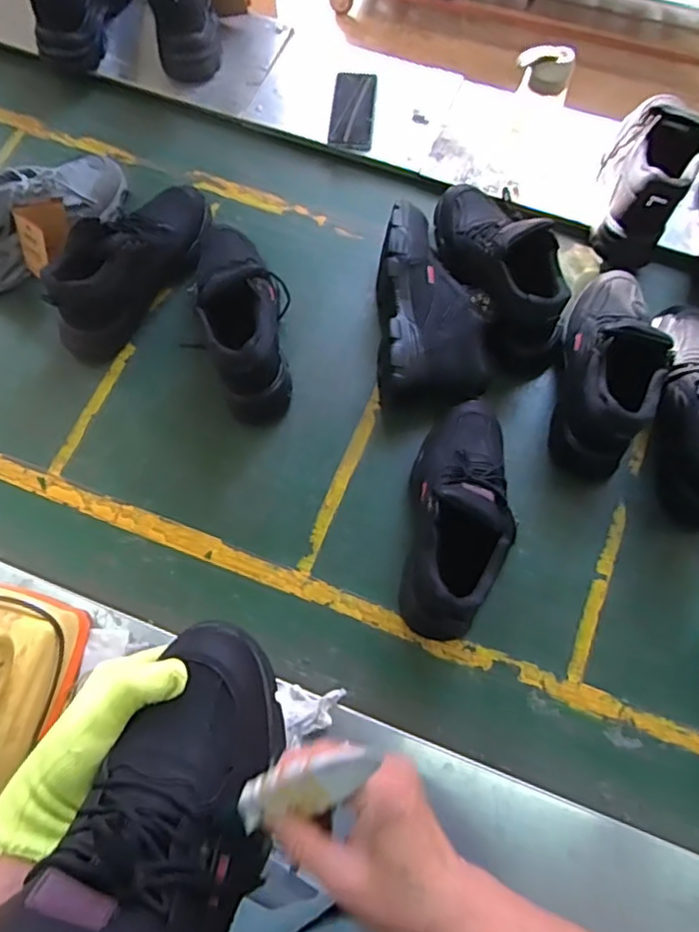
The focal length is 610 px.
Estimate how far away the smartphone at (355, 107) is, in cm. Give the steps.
Opposite edges: (359, 73), (348, 150)
Real span across the line of sight ≈ 13.5 cm
Span in the image = √((359 - 348)² + (150 - 73)²) = 78 px
Distance from the camera = focal length × real span / span in the image = 610 × 13.5 / 78 = 105.6 cm
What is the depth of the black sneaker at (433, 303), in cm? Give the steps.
Opposite edges: (409, 203), (413, 404)
Real span across the line of sight ≈ 29.0 cm
Span in the image = √((413 - 409)² + (404 - 203)²) = 201 px
Distance from the camera = focal length × real span / span in the image = 610 × 29.0 / 201 = 88.0 cm
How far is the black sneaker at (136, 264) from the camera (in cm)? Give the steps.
Opposite edges: (199, 191), (62, 343)
Real span across the line of sight ≈ 29.9 cm
Span in the image = √((199 - 62)² + (343 - 191)²) = 205 px
Distance from the camera = focal length × real span / span in the image = 610 × 29.9 / 205 = 89.0 cm
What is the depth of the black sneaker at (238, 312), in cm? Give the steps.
Opposite edges: (240, 232), (245, 422)
Real span across the line of sight ≈ 26.8 cm
Span in the image = √((245 - 240)² + (422 - 232)²) = 190 px
Distance from the camera = focal length × real span / span in the image = 610 × 26.8 / 190 = 86.0 cm
